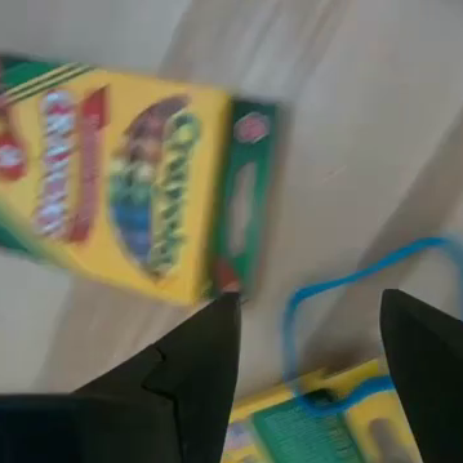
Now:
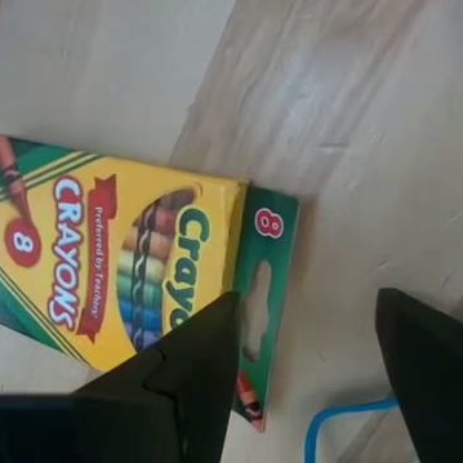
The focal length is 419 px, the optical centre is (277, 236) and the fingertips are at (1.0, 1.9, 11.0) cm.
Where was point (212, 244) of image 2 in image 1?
[202, 146]
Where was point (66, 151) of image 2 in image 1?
[55, 64]
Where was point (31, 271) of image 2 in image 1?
[16, 184]
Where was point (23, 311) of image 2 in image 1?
[7, 226]
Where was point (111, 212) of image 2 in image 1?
[102, 121]
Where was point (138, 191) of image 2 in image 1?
[130, 101]
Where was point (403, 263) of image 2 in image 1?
[362, 166]
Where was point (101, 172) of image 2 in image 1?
[92, 83]
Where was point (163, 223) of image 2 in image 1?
[154, 130]
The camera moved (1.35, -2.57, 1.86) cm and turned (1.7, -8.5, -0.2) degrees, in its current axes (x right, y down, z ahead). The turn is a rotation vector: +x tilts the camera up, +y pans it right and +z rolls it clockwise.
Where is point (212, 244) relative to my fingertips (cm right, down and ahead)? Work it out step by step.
In image 1: (202, 146)
Lens distortion: small
Without the rotation = (202, 146) rotated by (-1.7, 8.5, 0.2) degrees = (265, 160)
Disparity in y = 160 - 244 = -84 px
Pixels from centre = 160 - 236 = -76 px
Depth = (focal length * move down - pixels from centre * move ahead) / disparity = (419 * (-2.57) - (-76) * 1.86) / (-84) = (-1076.83 - (-141.36)) / (-84) = -935.47 / (-84) = 11.1 cm
Right of the camera = (x - centre x) * depth / focal length = (212 - 277) * 11.1 / 419 = -1.7 cm
Down from the camera = (y - centre y) * depth / focal length = (244 - 236) * 11.1 / 419 = 0.2 cm
From the fingertips = (right, down, depth) - fingertips = (-1.7, 0.2, 11.1) - (1.0, 1.9, 11.0) = (-2.7, -1.7, 0.1) cm
Between the fingers? maybe
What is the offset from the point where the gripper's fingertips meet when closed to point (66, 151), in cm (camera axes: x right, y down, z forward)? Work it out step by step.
In image 1: (55, 64)
Lens distortion: small
Without the rotation = (55, 64) rotated by (-1.7, 8.5, 0.2) degrees = (132, 88)
Disparity in x = 132 - 66 = 66 px
Pixels from centre = 132 - 277 = -145 px
Depth = (focal length * move right - pixels from centre * move ahead) / disparity = (419 * 1.35 - (-145) * 1.86) / 66 = (565.65 - (-269.7)) / 66 = 835.35 / 66 = 12.7 cm
Right of the camera = (x - centre x) * depth / focal length = (66 - 277) * 12.7 / 419 = -6.4 cm
Down from the camera = (y - centre y) * depth / focal length = (151 - 236) * 12.7 / 419 = -2.6 cm
From the fingertips = (right, down, depth) - fingertips = (-6.4, -2.6, 12.7) - (1.0, 1.9, 11.0) = (-7.4, -4.5, 1.7) cm
Between the fingers? no
